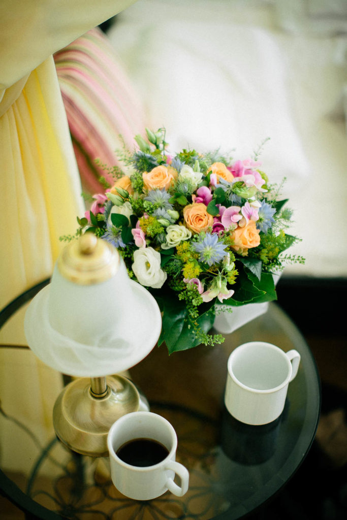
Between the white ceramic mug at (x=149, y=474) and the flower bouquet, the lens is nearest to the white ceramic mug.
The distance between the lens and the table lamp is 60.9 centimetres.
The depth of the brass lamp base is 77.0 centimetres.
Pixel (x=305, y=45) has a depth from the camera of 113.1 centimetres.
